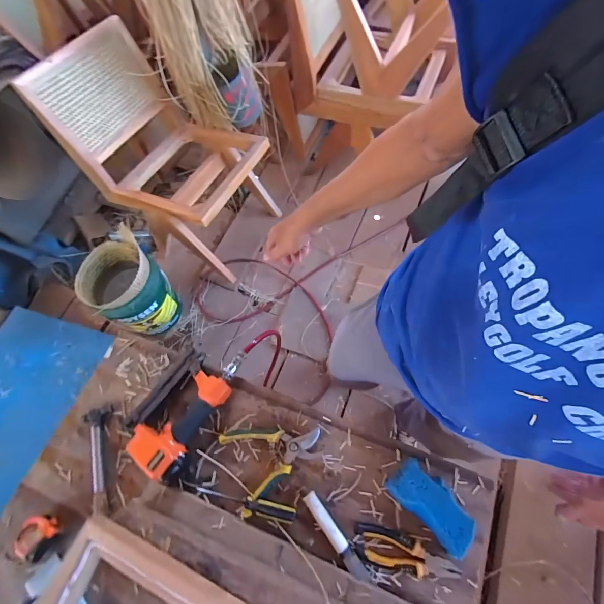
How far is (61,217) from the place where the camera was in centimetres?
181.3

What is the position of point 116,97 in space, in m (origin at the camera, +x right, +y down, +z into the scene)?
(-0.682, -0.752, 1.215)

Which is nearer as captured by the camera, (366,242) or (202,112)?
(202,112)

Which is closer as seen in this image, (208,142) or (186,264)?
(208,142)

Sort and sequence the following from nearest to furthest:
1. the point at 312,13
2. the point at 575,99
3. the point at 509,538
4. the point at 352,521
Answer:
1. the point at 575,99
2. the point at 352,521
3. the point at 509,538
4. the point at 312,13

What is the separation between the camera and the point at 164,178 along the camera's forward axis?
6.313 feet

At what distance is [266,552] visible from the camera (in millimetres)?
531

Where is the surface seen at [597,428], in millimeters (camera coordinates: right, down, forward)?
(201, 86, 225)

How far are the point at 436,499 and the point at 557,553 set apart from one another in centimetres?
89.4

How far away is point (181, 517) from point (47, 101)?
1304mm

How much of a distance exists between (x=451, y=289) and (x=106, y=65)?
1432mm

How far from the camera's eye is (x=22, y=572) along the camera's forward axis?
0.585 m

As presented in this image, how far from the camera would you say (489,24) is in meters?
0.161

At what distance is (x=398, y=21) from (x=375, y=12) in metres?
0.196

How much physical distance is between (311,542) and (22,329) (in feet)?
5.358

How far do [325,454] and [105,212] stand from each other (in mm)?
2016

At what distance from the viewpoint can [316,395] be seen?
1.349 m

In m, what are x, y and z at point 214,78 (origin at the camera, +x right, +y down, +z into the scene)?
(-0.309, -0.787, 1.163)

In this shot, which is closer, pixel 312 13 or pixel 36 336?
pixel 312 13

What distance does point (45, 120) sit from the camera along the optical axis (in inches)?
43.32

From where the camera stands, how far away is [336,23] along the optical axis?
1.368m

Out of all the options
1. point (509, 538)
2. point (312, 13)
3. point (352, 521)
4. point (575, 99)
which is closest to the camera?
point (575, 99)

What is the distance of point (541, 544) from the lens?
1.033 metres
